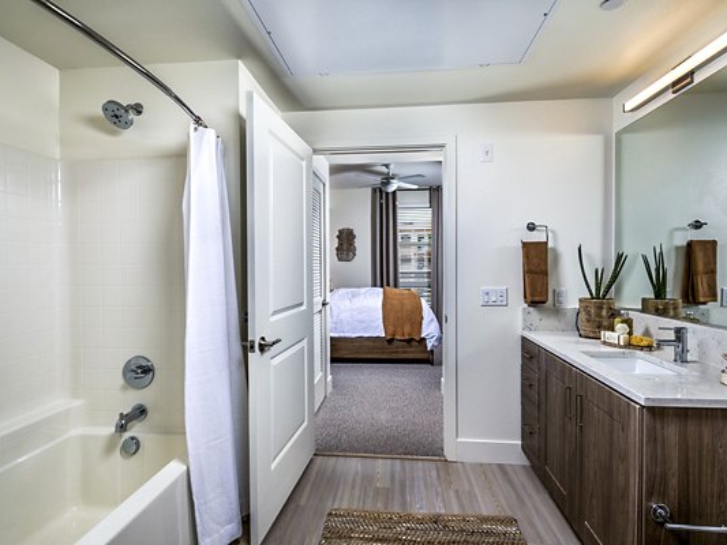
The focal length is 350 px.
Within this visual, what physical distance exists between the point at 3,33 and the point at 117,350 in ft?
4.77

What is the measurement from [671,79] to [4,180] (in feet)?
9.80

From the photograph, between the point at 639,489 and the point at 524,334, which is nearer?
the point at 639,489

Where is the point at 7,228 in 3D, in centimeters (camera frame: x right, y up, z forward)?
(-155, 19, 152)

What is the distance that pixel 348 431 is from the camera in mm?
2653

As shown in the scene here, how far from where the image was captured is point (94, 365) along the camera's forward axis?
176 centimetres

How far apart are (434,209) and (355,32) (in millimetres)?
4811

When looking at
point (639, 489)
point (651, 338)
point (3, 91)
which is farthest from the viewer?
point (651, 338)

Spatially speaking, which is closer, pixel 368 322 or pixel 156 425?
pixel 156 425

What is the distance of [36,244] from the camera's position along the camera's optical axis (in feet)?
5.40

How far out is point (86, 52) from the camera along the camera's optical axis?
1615mm

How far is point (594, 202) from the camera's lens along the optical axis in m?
2.18

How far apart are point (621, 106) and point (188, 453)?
294 centimetres

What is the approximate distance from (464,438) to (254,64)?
2.47m

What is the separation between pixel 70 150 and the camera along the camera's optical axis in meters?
1.75

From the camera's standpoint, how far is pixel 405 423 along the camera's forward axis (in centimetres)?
280

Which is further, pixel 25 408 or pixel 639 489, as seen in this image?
pixel 25 408

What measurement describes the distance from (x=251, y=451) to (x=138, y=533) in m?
0.45

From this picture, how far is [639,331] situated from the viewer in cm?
193

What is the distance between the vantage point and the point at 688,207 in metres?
1.69

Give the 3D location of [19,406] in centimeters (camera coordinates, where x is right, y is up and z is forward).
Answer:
(-153, -60, 156)

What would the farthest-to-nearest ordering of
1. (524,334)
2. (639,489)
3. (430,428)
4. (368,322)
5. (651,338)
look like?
(368,322), (430,428), (524,334), (651,338), (639,489)

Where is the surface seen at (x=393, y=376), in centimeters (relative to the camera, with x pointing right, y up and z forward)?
(34, -119, 397)
